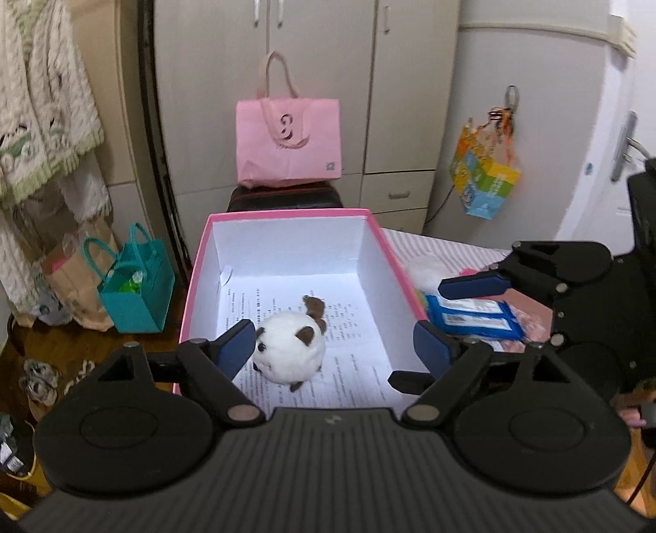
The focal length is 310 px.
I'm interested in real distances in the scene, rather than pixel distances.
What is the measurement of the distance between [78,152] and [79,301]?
494mm

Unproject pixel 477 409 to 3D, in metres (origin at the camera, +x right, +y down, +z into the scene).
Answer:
(0.034, 0.036, 0.058)

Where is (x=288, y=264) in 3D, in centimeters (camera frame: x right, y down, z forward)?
(-5.9, 1.4, 42.2)

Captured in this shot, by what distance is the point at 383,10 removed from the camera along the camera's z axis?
0.771 metres

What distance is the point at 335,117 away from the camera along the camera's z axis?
0.872m

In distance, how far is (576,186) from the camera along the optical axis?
58.2 centimetres

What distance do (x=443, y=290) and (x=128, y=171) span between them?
3.809ft

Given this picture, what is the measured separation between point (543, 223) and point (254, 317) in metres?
0.795

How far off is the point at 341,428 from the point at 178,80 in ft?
3.287

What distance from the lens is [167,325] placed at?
3.606 ft

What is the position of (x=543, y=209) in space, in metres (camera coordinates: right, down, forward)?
(0.599, -0.124, 0.707)

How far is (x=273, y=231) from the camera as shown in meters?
0.387

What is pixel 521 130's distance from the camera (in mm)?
745

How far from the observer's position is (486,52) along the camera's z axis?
805 mm

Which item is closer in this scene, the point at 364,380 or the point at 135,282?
the point at 364,380

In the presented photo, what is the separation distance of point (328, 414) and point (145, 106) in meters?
1.160

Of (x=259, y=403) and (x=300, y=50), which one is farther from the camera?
(x=300, y=50)

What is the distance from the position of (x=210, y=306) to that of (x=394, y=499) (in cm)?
33.1

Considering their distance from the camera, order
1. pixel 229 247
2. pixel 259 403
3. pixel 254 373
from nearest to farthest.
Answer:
pixel 259 403 → pixel 254 373 → pixel 229 247

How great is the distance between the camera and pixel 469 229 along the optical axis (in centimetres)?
109.9

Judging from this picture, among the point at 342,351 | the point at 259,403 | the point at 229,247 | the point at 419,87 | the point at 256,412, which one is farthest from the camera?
the point at 419,87

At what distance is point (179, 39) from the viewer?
661 mm

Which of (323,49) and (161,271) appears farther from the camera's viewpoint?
(161,271)
